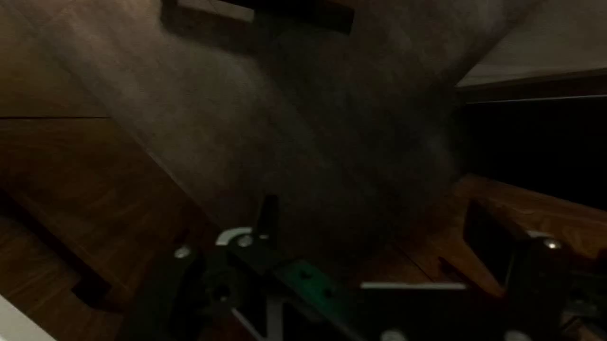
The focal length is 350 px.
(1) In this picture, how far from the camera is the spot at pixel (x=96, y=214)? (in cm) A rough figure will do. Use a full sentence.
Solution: The estimated depth of the spot at pixel (x=96, y=214) from the camera is 60 cm.
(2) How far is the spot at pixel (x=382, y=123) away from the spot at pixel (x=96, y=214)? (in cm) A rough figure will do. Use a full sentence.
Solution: The Euclidean distance from the spot at pixel (x=382, y=123) to the spot at pixel (x=96, y=214) measures 94 cm.
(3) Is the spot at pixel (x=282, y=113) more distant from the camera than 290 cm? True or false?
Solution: False.
